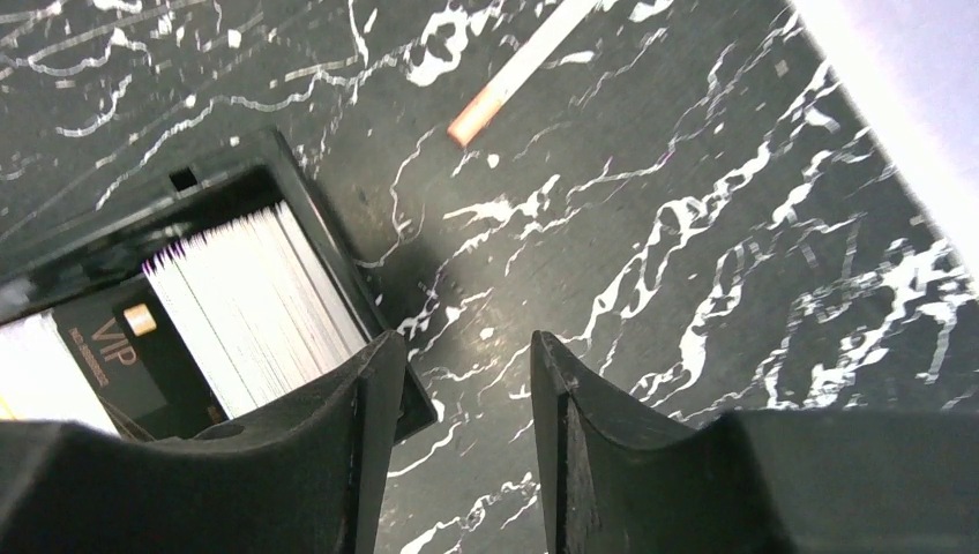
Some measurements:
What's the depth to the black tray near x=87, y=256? Estimated at 17.4 centimeters.
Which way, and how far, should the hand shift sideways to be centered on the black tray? 13.3 centimeters to the left or so.
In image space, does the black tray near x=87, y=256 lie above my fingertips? Yes.
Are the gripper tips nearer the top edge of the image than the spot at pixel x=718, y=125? No.
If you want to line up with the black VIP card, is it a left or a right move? For the black VIP card, it's left.
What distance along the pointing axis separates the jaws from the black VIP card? Around 3.8 centimeters to go.
